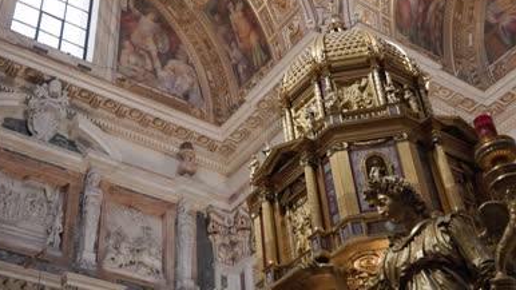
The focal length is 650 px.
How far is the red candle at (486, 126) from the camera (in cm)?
349.6
